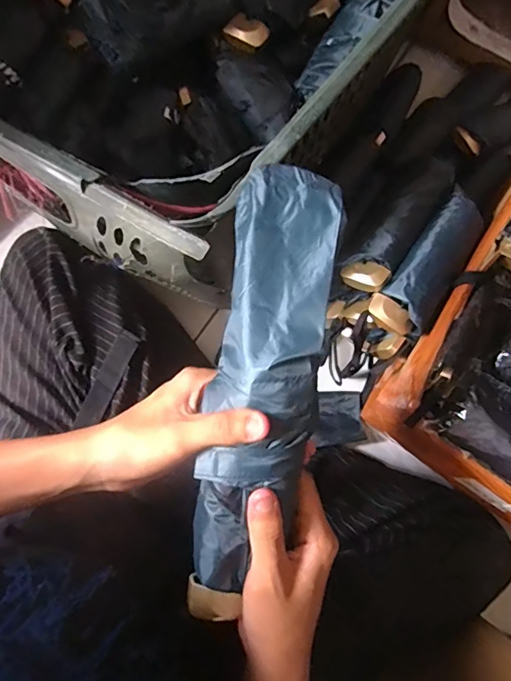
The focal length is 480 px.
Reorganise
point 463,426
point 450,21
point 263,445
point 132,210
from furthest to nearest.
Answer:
point 450,21, point 463,426, point 132,210, point 263,445

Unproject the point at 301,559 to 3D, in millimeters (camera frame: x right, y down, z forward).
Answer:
(28, 136, 296)

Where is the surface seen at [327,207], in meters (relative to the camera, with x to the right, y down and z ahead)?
(0.045, -0.083, 0.296)

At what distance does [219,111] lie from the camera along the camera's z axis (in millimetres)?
521

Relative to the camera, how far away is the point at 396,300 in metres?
0.497

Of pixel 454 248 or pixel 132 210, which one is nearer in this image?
pixel 132 210

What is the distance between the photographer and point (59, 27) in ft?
1.697

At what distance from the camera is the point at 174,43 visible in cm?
47.4

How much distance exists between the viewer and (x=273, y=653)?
11.30 inches

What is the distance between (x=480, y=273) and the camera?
495mm

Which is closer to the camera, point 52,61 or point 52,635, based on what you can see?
point 52,635

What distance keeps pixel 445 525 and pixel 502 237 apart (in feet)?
1.025

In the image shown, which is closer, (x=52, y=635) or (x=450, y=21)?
(x=52, y=635)

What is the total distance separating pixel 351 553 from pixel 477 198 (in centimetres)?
50.2

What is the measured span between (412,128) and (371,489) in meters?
0.465

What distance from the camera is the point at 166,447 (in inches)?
11.11

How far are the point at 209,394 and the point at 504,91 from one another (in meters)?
0.707

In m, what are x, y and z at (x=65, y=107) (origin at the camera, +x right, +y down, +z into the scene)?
(-0.198, -0.244, 0.498)

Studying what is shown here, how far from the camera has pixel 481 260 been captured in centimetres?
49.6

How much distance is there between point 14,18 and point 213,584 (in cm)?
57.5

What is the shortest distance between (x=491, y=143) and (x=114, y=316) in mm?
578

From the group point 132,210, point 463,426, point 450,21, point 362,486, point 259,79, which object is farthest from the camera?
point 450,21

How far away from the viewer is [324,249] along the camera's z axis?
290 mm
